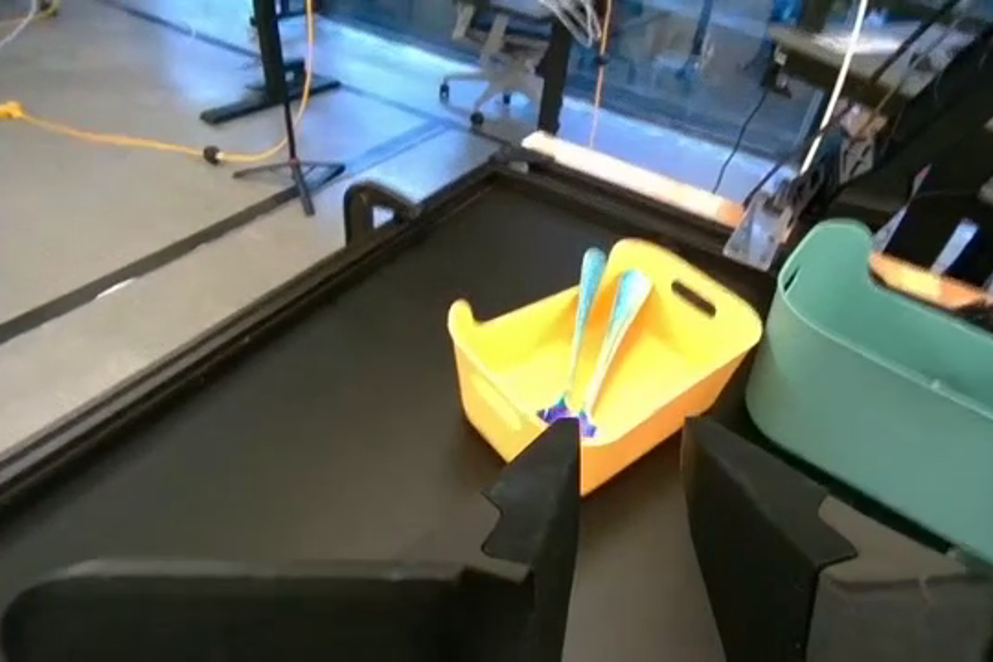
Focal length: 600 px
Q1. The teal-handled utensil at 594,258 closer than 200 millimetres to the fingertips? True or false?
A1. False

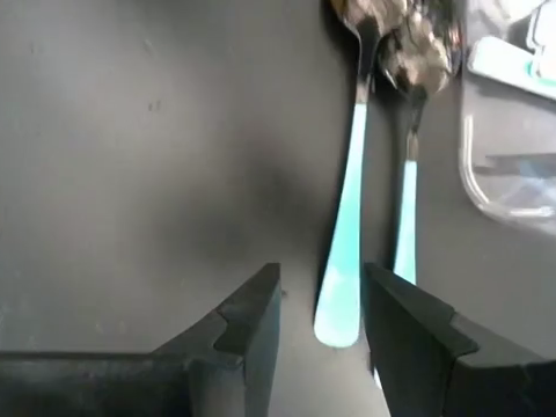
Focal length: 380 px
Q2. The small silver spoon at 370,17 closer than 60 millimetres to the fingertips? True or false?
A2. False

